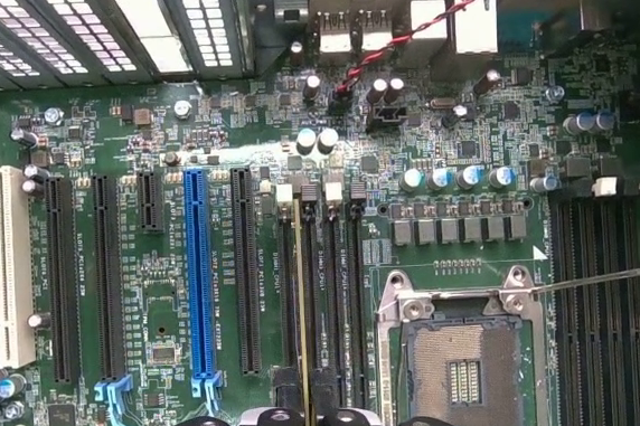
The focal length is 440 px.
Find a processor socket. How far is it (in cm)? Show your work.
Location: (461, 367)
Opposite edges: (377, 367), (547, 361)
Span in the image = sqrt((547 - 377)^2 + (367 - 361)^2) = 170 px
True span ≈ 7.8 cm
Depth = focal length * true span / span in the image = 440 * 7.8 / 170 = 20.2 cm
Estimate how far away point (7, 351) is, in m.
0.184
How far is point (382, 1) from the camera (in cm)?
17.7
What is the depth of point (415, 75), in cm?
20.2
